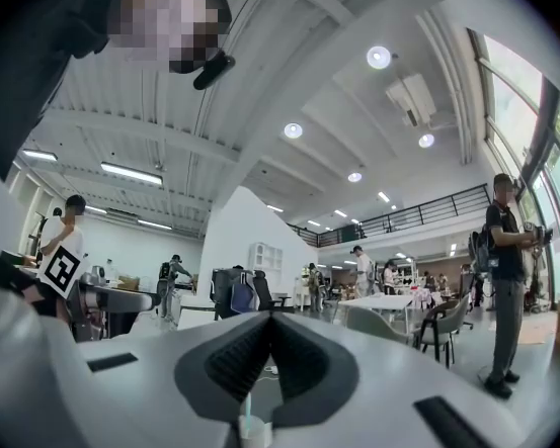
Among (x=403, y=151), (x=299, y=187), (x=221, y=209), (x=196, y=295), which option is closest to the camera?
(x=196, y=295)

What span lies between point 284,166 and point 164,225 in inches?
217.00

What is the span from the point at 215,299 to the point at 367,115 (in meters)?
6.774

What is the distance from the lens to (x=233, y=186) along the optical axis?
2415 mm

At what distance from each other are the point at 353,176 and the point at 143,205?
7482 millimetres

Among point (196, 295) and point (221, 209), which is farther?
point (221, 209)

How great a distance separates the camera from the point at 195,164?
7.450 feet

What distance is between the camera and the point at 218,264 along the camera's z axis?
3211 mm

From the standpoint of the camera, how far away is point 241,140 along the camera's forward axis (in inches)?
73.23

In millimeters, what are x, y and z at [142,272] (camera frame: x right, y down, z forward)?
(-4865, 1648, 4056)

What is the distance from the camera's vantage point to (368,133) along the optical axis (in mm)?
4912

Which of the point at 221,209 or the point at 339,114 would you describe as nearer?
the point at 221,209

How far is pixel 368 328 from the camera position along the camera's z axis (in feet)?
2.340

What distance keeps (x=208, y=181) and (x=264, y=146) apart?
5.366ft

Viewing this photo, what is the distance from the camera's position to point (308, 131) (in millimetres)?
5304

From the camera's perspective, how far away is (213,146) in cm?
183.5

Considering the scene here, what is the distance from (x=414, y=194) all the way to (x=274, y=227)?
214.22 inches

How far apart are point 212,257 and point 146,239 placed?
12.211ft

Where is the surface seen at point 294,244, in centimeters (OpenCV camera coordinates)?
(49.8, 70.5, 525.0)

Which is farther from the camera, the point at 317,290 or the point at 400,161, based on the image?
the point at 400,161

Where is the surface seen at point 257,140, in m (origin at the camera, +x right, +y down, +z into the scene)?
(-0.236, -0.919, 1.545)

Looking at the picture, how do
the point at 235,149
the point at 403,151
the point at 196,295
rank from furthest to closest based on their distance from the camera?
the point at 403,151
the point at 196,295
the point at 235,149

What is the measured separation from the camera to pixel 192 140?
170.7 cm
